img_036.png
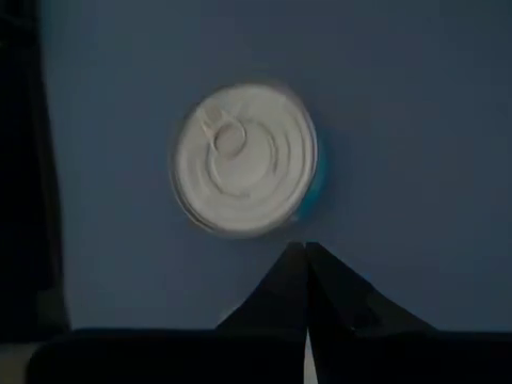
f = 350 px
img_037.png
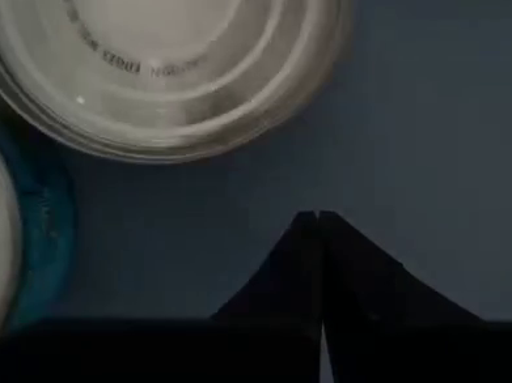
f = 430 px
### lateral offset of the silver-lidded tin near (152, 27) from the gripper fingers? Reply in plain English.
Looks like 3.8 cm to the left.

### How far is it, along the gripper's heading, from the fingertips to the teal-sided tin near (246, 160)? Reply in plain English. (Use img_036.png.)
8.1 cm in the pointing direction.

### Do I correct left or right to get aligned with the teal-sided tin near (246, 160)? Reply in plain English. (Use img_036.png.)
Left, no doubt.

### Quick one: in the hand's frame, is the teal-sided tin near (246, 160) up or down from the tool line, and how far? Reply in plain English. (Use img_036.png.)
I'd say 0.8 cm up.

